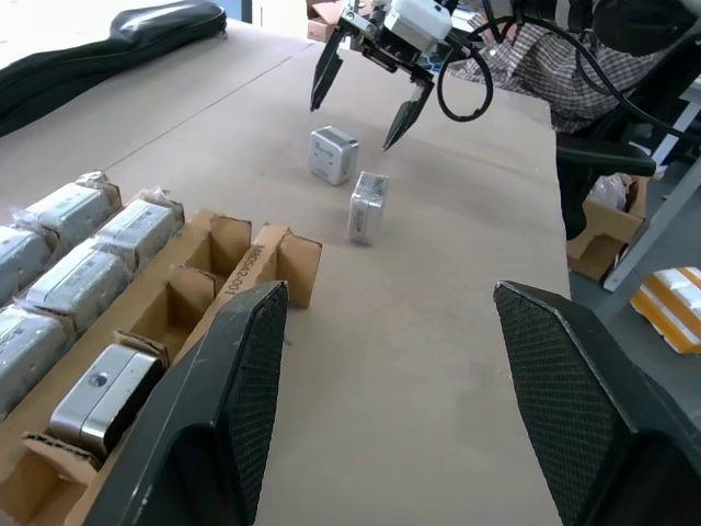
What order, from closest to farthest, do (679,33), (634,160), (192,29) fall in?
(679,33)
(192,29)
(634,160)

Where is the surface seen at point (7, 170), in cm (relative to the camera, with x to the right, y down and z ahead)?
(-26.4, -7.3, 32.4)

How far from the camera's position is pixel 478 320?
0.283 meters

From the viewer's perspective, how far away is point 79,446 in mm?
155

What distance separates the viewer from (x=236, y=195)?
0.345m

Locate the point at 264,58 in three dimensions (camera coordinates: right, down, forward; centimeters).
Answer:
(-11.8, -28.2, 57.9)

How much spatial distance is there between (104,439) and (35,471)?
33 millimetres

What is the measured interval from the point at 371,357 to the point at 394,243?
0.108 metres

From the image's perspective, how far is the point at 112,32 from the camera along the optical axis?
0.452m

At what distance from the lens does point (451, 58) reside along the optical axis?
0.353m

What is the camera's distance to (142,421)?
61mm

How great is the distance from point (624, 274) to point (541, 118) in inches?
34.58

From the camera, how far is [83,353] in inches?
7.26

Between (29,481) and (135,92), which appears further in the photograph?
(135,92)

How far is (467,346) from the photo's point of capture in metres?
0.265

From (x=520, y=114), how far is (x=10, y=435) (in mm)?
599

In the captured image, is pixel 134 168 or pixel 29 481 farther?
pixel 134 168

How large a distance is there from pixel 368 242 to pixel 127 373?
7.69 inches

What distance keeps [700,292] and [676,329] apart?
0.376ft

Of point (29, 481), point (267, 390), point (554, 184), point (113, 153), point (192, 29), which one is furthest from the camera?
point (192, 29)

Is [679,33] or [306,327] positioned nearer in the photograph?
[306,327]

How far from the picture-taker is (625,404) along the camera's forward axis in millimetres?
60

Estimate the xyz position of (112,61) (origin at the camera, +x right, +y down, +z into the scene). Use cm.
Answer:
(-25.1, -21.4, 44.4)
